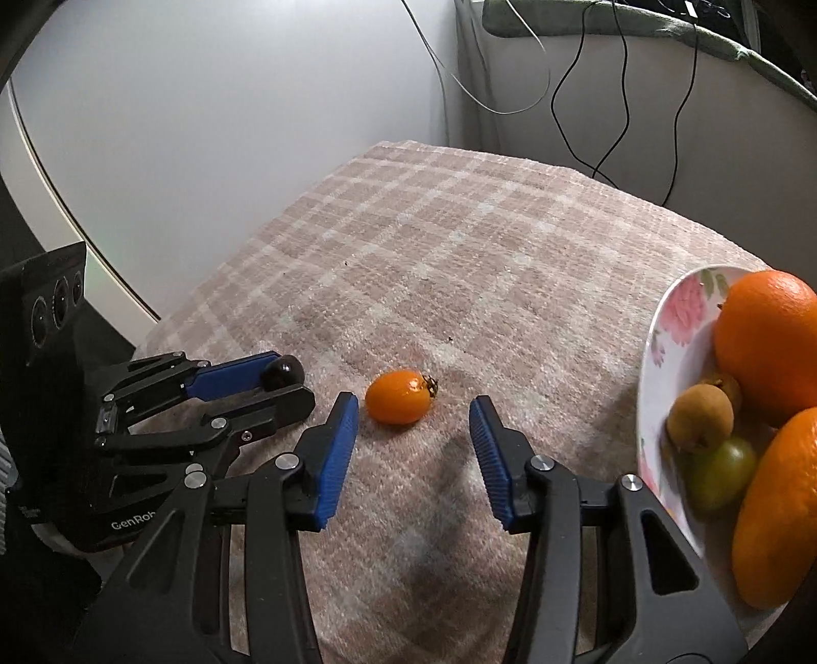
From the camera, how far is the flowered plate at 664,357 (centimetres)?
roughly 9.4 centimetres

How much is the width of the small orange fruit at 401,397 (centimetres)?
roughly 2.8 centimetres

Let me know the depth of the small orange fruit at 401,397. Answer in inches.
roughly 5.0 inches

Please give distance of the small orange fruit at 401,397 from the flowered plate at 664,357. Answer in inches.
roughly 4.4 inches

